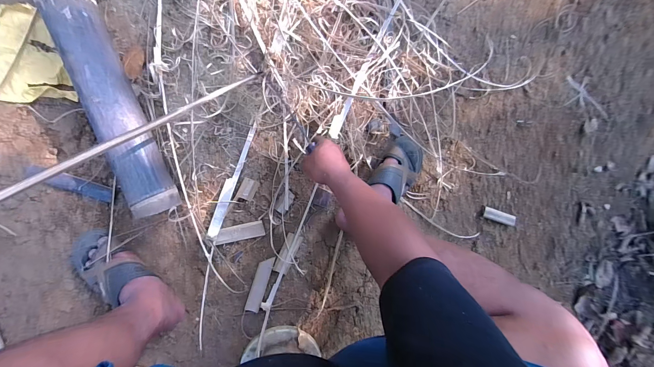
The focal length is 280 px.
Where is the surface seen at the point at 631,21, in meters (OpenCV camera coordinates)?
(0.892, -0.475, 0.822)

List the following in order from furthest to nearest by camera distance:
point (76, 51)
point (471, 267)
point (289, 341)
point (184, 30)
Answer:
point (289, 341), point (184, 30), point (76, 51), point (471, 267)

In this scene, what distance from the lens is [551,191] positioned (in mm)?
830

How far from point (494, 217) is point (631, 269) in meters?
0.701

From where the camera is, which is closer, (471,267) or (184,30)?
(471,267)

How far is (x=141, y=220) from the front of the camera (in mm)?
637

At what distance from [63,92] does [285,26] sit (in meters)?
0.488

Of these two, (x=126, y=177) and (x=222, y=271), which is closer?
(x=126, y=177)

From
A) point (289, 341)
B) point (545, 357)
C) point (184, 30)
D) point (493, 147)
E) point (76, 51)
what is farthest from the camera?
point (493, 147)

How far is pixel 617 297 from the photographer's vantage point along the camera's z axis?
1012 millimetres

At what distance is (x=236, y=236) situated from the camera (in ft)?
2.208

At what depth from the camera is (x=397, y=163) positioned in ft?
2.175

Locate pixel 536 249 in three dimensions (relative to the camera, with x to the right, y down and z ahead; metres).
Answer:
(0.643, 0.202, 0.863)

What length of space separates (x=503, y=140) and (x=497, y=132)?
28mm

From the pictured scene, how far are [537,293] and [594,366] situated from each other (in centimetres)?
9.0

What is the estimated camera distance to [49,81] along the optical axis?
0.575 meters

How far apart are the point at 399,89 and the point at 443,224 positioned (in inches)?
14.81

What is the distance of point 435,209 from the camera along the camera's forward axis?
0.734 meters

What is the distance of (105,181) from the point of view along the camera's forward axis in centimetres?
61.8

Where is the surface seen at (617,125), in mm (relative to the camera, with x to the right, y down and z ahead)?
(889, -178, 859)

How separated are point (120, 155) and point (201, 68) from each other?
24.8 cm

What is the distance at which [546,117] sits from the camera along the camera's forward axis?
31.01 inches

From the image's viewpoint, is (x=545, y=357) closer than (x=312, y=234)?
Yes
